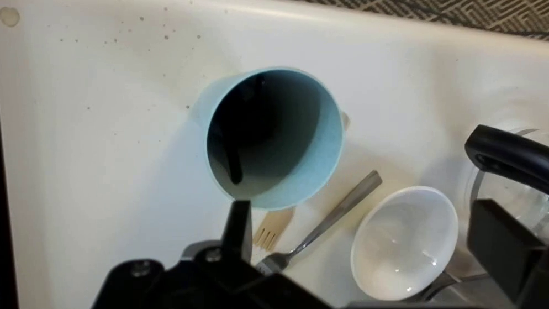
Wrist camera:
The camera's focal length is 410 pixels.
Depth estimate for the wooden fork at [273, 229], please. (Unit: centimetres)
Roughly 39.5 centimetres from the viewpoint.
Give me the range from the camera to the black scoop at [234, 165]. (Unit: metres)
I'd say 0.320 metres.
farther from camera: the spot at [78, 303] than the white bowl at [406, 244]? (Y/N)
N
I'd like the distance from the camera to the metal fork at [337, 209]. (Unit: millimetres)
The camera is 415 millimetres from the metal fork at [337, 209].
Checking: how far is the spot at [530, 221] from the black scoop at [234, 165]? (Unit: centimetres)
That's roughly 40.8 centimetres.
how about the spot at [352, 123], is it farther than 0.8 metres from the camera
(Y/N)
N
